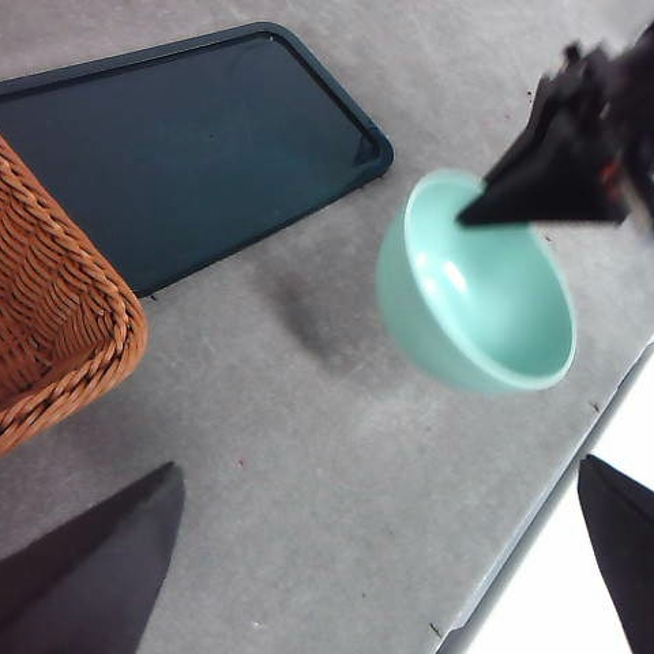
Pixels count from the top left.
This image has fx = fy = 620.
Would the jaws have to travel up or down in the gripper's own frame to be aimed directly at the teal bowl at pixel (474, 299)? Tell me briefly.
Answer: Move down.
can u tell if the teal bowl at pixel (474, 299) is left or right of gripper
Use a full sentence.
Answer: To center on the teal bowl, the arm must translate right.
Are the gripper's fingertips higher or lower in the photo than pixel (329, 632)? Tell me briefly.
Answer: The gripper's fingertips are higher in the photo.
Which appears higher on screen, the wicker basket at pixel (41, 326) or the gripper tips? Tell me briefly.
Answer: In the picture, the wicker basket at pixel (41, 326) appears higher than the gripper tips.
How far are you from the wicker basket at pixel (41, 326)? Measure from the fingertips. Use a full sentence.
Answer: Distance from the claw tips to the wicker basket is estimated at 253 mm.
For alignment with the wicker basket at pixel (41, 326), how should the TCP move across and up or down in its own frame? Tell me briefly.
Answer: Move 170 mm to the left and 36 mm down.
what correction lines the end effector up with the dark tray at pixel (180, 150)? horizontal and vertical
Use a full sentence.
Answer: Aiming the tool tip at the dark tray without moving forward requires 138 mm to the left and 37 mm up.
